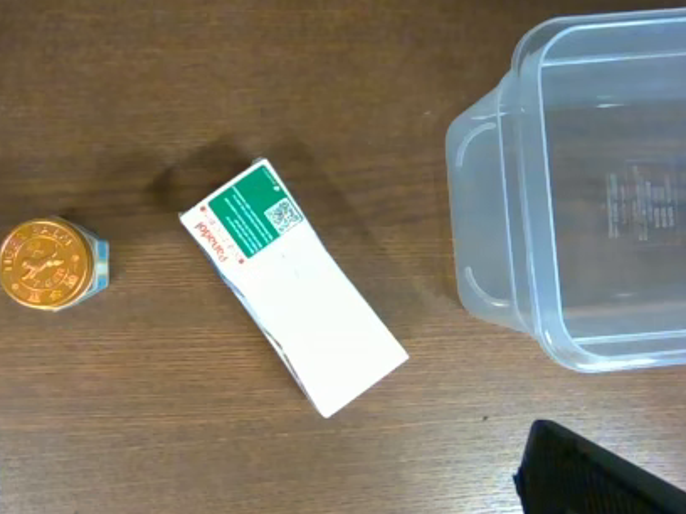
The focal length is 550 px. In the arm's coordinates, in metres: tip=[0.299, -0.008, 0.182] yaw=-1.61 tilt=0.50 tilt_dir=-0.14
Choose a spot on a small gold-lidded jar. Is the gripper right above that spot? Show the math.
Small gold-lidded jar: at (52, 256)
Where the gripper would land: (239, 337)
Error right in the picture ≈ -0.082 m
Error up in the picture ≈ 0.040 m
Picture right, in the arm's axes = (cos(yaw), sin(yaw)) = (cos(-1.61), sin(-1.61)) = (-0.039, -0.999)
Picture up, in the arm's axes = (-sin(yaw), cos(yaw)) = (0.999, -0.039)
Move = error right * picture right + error up * picture up = -0.082 * (-0.039, -0.999) + 0.040 * (0.999, -0.039) = (0.043, 0.080) m
Target = tip + move = (0.299, -0.008) + (0.043, 0.080) = (0.342, 0.072) m
Distance to move = sqrt(0.043^2 + 0.080^2) = 0.091 m
Lined up (within 0.02 m)? 0.091 >= 0.02, so no
